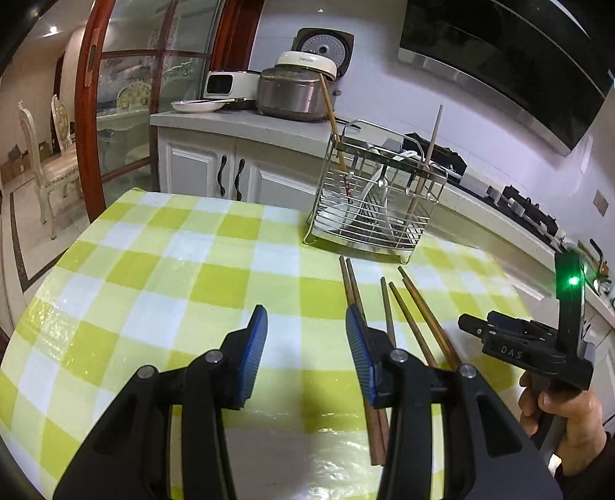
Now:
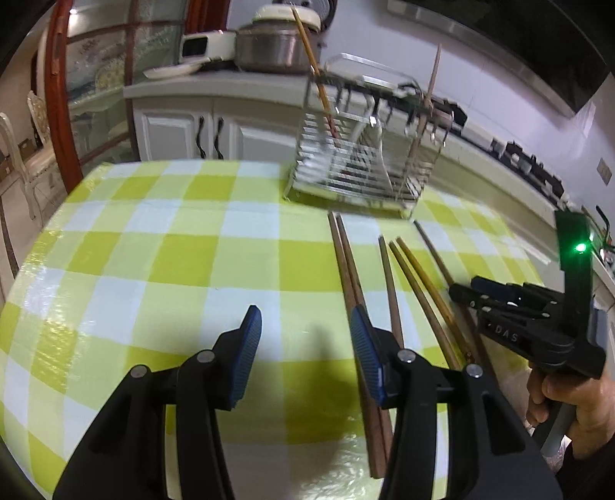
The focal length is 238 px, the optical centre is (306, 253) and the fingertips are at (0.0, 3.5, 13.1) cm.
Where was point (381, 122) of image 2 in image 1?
[387, 182]
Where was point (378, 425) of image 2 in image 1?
[377, 422]
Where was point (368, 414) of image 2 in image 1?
[369, 414]
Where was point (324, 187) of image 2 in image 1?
[337, 235]
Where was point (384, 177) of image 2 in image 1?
[387, 228]
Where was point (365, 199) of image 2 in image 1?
[371, 246]
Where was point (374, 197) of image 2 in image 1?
[378, 244]
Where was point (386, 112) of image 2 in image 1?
[393, 172]
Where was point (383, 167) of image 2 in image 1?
[387, 219]
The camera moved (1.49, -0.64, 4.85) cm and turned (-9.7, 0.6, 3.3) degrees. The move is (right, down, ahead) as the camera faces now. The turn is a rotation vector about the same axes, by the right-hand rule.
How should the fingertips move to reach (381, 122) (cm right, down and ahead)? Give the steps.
Same point in image 1: (387, 182)
Lens distortion: too large to triangulate
Depth by eye ≈ 18.9 cm
Right of the camera ≈ 6.9 cm
Down from the camera ≈ -12.1 cm
From the fingertips = (right, down, depth) - fingertips = (6.9, -12.1, 18.9) - (0.0, 3.5, 13.1) = (6.9, -15.6, 5.8) cm
Between the fingers? no
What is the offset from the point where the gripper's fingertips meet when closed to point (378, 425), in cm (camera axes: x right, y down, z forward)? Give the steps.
Same point in image 1: (377, 422)
Lens distortion: large, but it has little effect on this depth
With the camera's turn undone = (377, 422) rotated by (9.7, -0.6, -3.3) degrees = (375, 363)
Shift in y = 363 - 425 = -62 px
Pixels from centre = 363 - 253 = 110 px
Depth = (focal length · move down - pixels from centre · move ahead) / shift = (238 · (-0.64) - 110 · 4.85) / (-62) = (-152.32 - 533.5) / (-62) = -685.82 / (-62) = 11.1 cm
Right of the camera ≈ 4.4 cm
Down from the camera ≈ 10.4 cm
From the fingertips = (right, down, depth) - fingertips = (4.4, 10.4, 11.1) - (0.0, 3.5, 13.1) = (4.4, 6.9, -2.0) cm
Between the fingers? no
